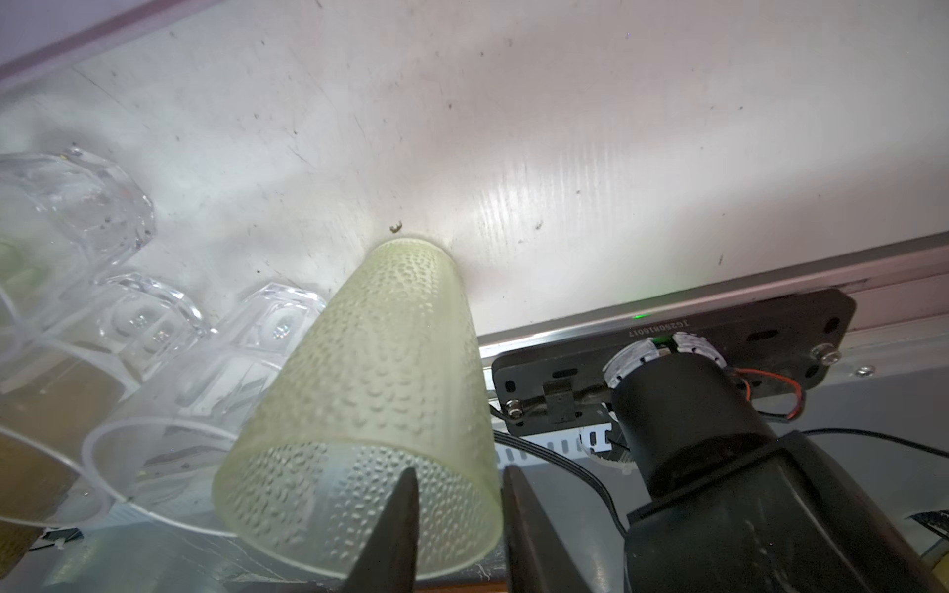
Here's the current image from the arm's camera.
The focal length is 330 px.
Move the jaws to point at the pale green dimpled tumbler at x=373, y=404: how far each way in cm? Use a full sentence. Aligning the claw with the pale green dimpled tumbler at x=373, y=404 in the gripper's own frame takes 2.2 cm to the left and 3.0 cm up.
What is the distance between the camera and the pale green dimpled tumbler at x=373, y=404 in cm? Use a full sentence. From the look of it, the pale green dimpled tumbler at x=373, y=404 is 8.1 cm from the camera.
